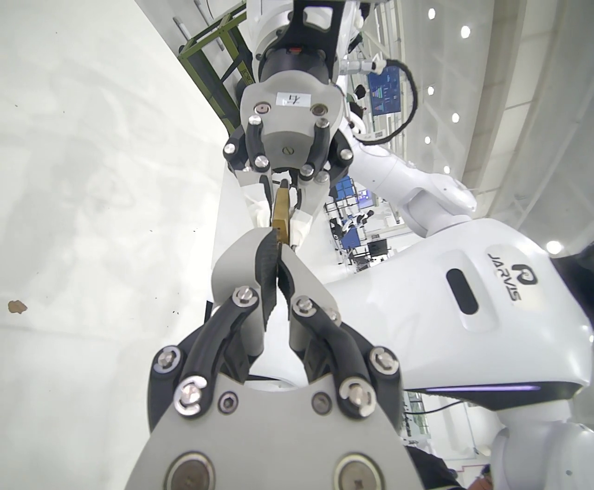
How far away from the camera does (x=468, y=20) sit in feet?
10.087

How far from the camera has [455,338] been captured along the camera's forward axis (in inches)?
11.55

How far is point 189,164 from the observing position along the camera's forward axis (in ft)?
1.446

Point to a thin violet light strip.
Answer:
[482,389]

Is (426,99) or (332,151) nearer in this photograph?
(332,151)

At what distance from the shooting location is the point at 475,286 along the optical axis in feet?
0.973

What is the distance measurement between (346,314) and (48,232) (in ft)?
1.381

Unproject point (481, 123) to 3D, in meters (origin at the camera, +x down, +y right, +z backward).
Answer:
(-2.363, 3.818, -3.923)

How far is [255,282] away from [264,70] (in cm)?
17.1

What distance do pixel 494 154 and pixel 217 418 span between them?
588.2cm

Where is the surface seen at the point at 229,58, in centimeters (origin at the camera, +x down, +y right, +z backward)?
(-203.4, -55.0, -229.1)

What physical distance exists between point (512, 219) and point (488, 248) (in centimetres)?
593.7

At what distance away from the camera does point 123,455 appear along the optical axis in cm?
21.4

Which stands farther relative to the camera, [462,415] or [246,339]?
[462,415]

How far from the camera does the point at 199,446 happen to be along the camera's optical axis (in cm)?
5.1

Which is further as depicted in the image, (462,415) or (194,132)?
(462,415)

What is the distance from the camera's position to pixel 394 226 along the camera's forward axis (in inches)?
209.64

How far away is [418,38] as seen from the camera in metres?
4.107

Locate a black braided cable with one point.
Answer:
[414, 91]
